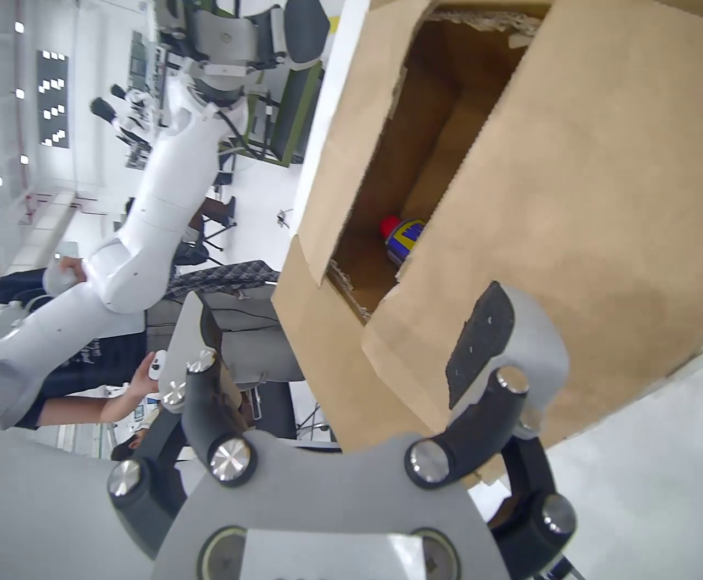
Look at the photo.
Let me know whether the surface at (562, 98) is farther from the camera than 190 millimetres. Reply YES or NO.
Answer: NO
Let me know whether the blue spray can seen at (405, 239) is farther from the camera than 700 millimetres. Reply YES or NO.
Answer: NO
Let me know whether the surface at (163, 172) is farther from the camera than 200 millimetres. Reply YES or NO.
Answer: YES
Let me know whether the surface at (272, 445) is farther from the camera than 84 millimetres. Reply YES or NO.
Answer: NO
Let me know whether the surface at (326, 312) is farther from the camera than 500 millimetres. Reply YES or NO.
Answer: NO
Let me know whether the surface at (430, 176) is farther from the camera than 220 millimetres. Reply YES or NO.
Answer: YES
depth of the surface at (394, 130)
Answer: I'd estimate 302 millimetres.
